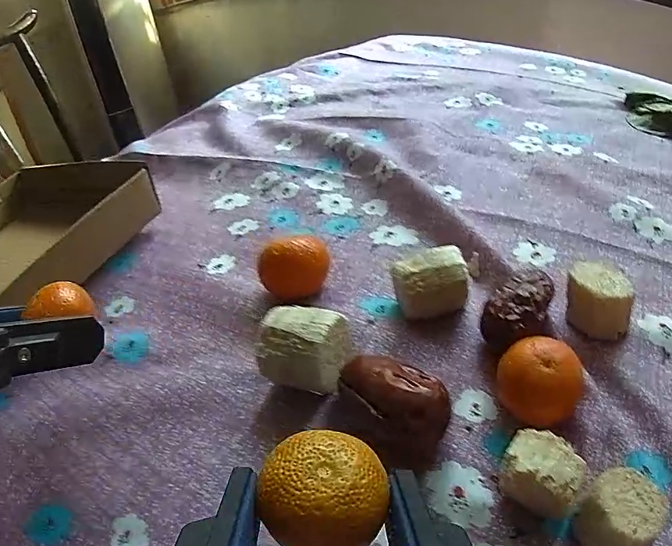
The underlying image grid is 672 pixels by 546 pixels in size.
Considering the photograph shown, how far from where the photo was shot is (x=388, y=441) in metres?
0.161

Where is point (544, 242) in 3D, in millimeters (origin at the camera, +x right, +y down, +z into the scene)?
(117, -21, 254)

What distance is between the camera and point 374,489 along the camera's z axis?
0.326 ft

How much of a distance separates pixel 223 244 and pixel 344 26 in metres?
1.416

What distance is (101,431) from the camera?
19.0 centimetres

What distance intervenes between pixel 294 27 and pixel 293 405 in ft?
5.490

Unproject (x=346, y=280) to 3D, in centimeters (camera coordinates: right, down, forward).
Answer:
(0.6, 0.4, 25.0)

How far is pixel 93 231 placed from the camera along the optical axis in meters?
0.276

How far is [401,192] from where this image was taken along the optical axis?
29.9cm

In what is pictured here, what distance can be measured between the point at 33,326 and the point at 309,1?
1.630 metres

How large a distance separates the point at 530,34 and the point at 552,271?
3.916ft

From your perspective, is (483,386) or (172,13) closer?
(483,386)

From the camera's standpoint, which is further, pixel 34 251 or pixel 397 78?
pixel 397 78

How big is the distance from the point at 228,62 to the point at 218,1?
0.272m

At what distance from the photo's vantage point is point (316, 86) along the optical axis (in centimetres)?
55.0

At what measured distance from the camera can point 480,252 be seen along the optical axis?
0.792 ft

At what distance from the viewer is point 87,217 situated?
26.9 cm

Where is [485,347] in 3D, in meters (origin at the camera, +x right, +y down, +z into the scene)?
(0.065, 0.031, 0.200)

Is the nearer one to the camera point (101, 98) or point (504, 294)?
point (504, 294)

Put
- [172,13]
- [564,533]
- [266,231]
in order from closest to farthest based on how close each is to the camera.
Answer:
[564,533], [266,231], [172,13]

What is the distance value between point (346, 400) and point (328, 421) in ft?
0.046

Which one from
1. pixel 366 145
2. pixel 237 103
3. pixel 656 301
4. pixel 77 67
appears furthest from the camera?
pixel 77 67

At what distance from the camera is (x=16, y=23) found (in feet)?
2.320
